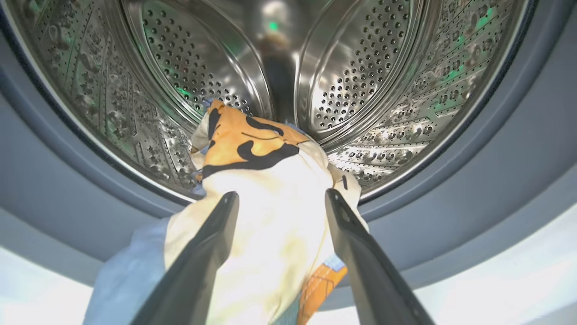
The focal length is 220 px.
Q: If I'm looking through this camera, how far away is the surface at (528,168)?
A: around 10.4 cm
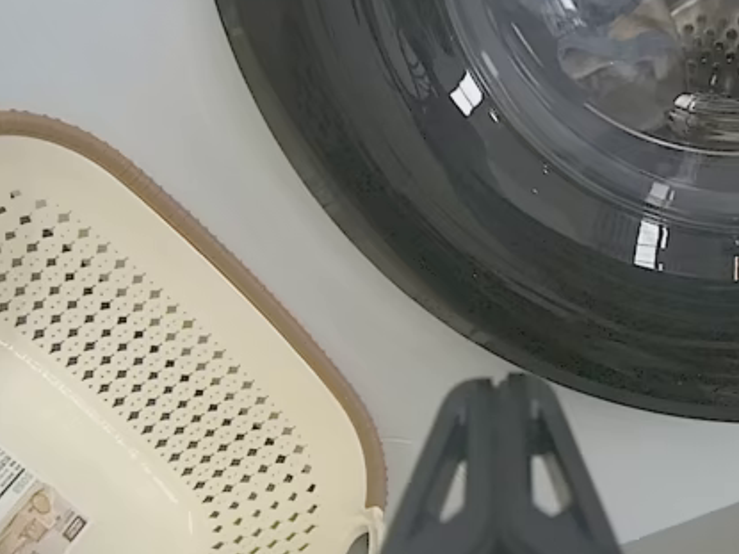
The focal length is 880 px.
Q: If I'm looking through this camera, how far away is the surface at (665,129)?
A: around 42.0 cm
